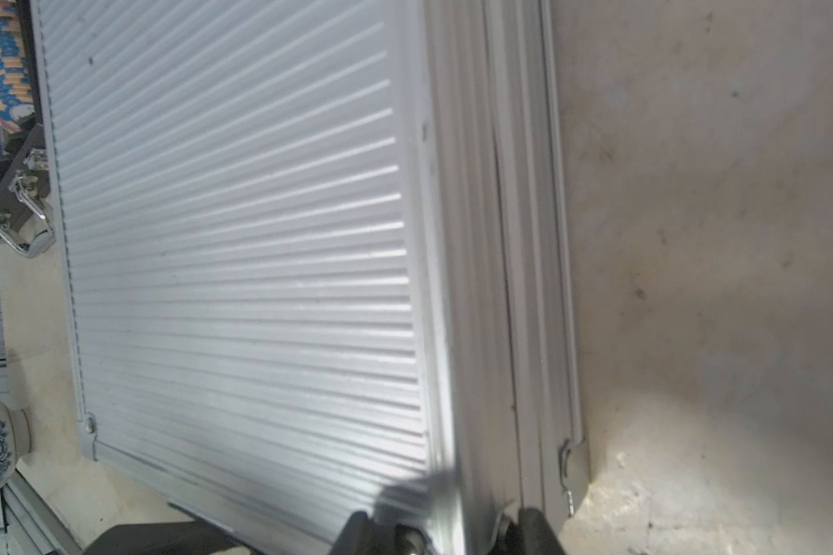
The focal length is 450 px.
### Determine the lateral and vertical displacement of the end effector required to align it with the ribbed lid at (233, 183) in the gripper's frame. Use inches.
It's 2.3 inches left and 2.0 inches up.

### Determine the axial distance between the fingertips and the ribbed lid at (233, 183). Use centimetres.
Still 4.8 centimetres.

